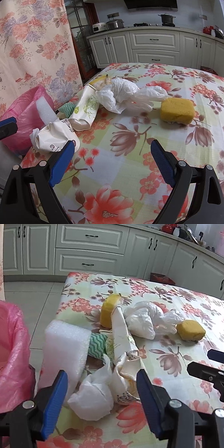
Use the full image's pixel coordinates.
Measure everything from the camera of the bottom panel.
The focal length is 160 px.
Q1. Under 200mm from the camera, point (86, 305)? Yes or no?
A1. No

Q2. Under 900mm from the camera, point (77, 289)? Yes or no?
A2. Yes

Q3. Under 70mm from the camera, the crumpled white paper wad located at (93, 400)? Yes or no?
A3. No

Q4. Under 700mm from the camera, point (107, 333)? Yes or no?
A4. Yes

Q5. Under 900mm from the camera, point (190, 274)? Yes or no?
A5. No

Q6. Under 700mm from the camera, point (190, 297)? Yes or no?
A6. Yes

